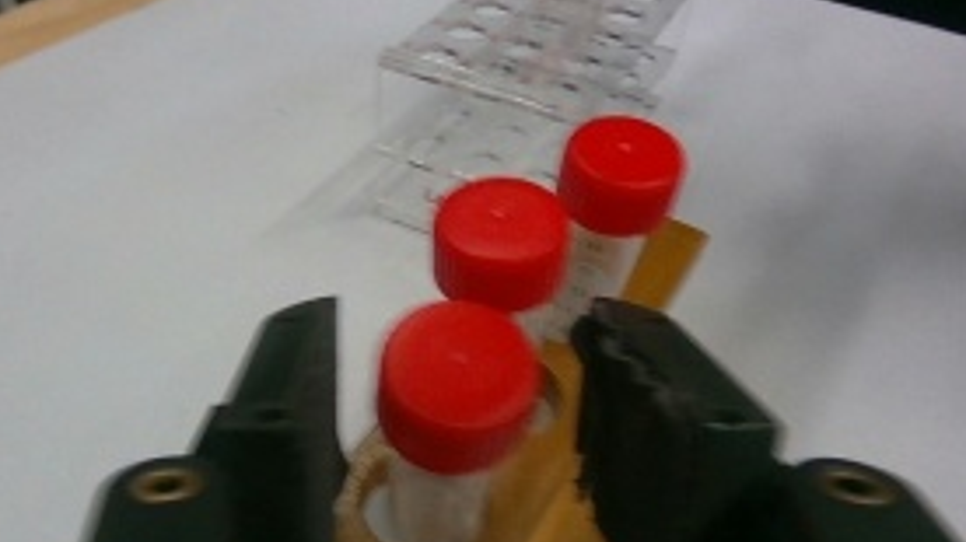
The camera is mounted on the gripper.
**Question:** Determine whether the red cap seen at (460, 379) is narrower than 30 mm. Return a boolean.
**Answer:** True

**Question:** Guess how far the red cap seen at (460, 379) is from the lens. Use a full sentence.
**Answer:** The camera is separated from the red cap seen at (460, 379) by 81 mm.

